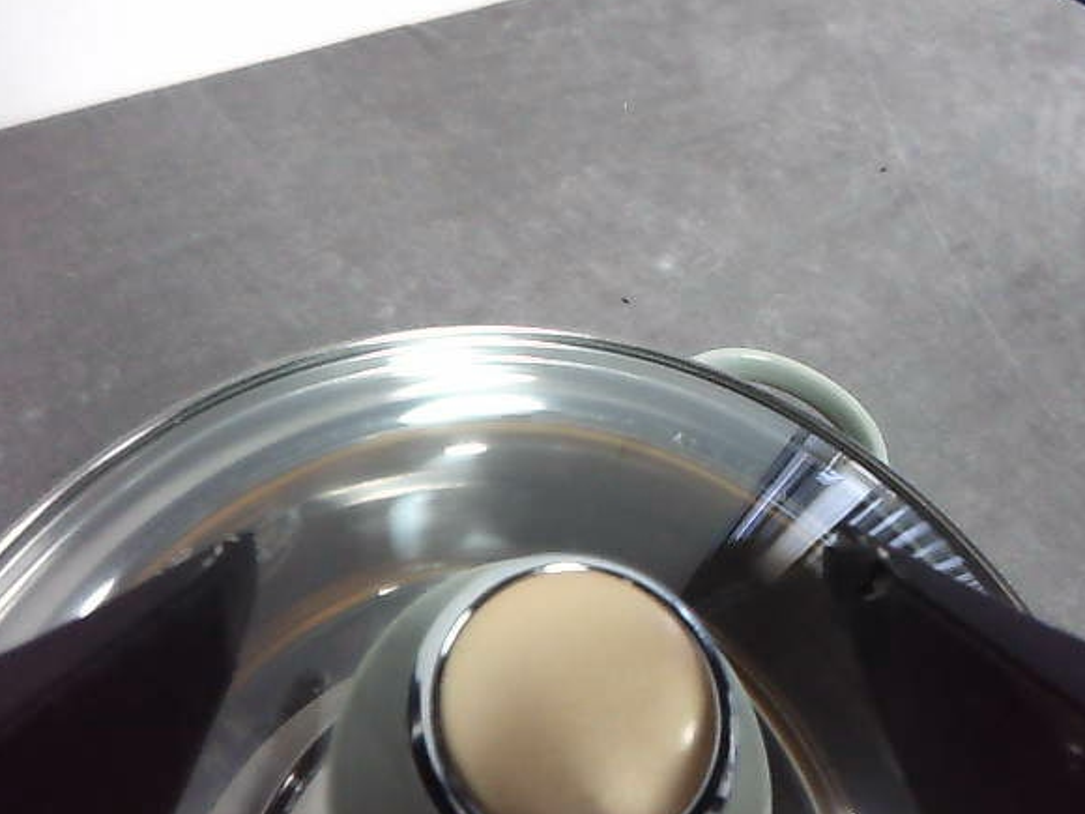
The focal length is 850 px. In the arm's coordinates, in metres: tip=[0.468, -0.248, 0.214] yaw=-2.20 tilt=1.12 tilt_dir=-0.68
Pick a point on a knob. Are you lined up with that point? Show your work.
Knob: at (578, 706)
Spot straight below the gripper: (544, 556)
Offset right in the picture: about 0.004 m
Offset up in the picture: about -0.023 m
Picture right, in the arm's axes = (cos(yaw), sin(yaw)) = (cos(-2.20), sin(-2.20)) = (-0.589, -0.808)
Picture up, in the arm's axes = (-sin(yaw), cos(yaw)) = (0.808, -0.589)
Move = offset right * picture right + offset up * picture up = 0.004 * (-0.589, -0.808) + (-0.023) * (0.808, -0.589) = (-0.021, 0.010) m
Target = tip + move = (0.468, -0.248) + (-0.021, 0.010) = (0.447, -0.238) m
Distance to move = sqrt((-0.021)^2 + 0.010^2) = 0.023 m
Lined up (within 0.02 m)? 0.023 >= 0.02, so no
